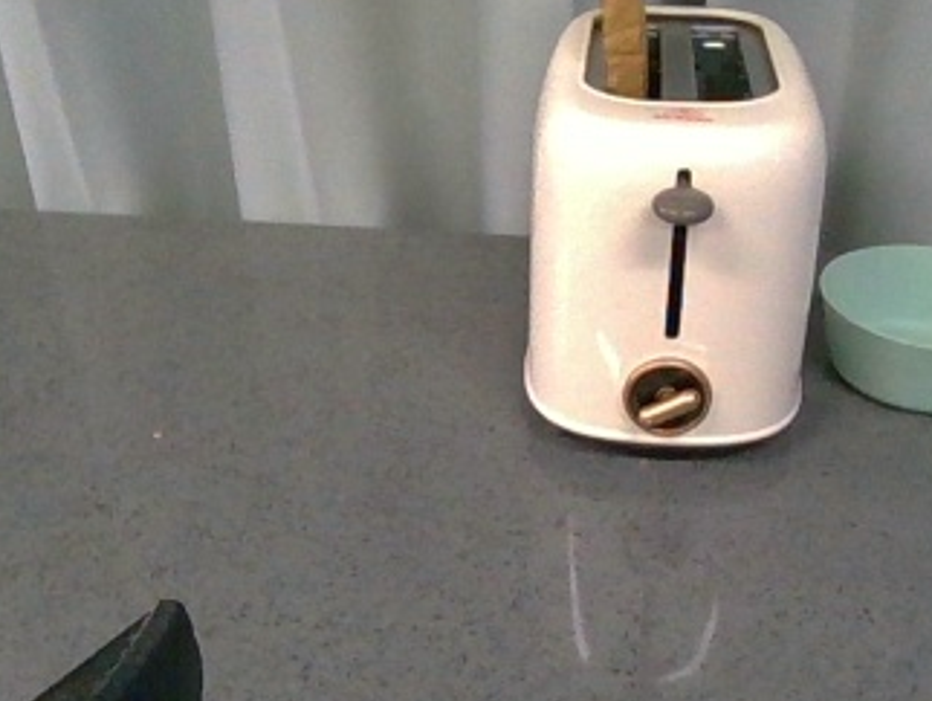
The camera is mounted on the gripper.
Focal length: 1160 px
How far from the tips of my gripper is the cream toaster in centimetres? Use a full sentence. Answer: Measured at the fingertips, my distance to the cream toaster is 37.1 cm.
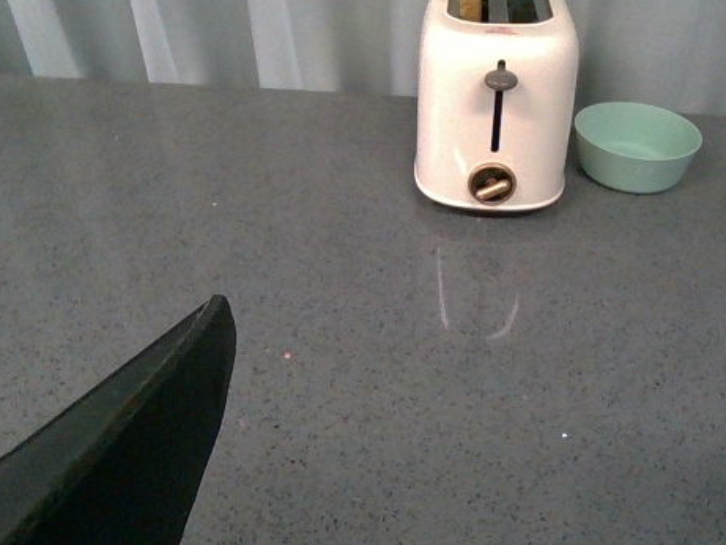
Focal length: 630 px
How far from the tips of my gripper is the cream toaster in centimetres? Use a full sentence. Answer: Measured at the fingertips, my distance to the cream toaster is 39.3 cm.
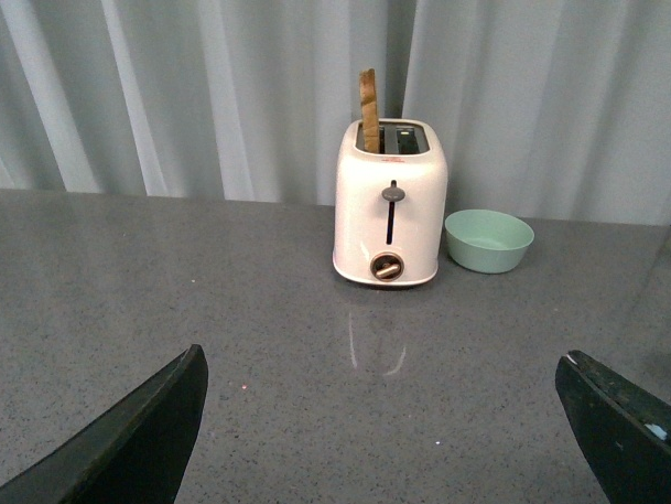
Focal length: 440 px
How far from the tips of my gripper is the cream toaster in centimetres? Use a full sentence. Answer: Measured at the fingertips, my distance to the cream toaster is 39.3 cm.
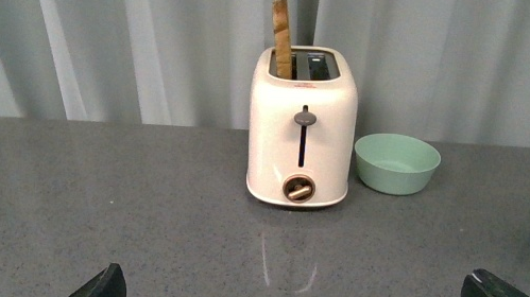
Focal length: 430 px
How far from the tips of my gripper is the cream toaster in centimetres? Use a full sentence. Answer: Measured at the fingertips, my distance to the cream toaster is 37.5 cm.
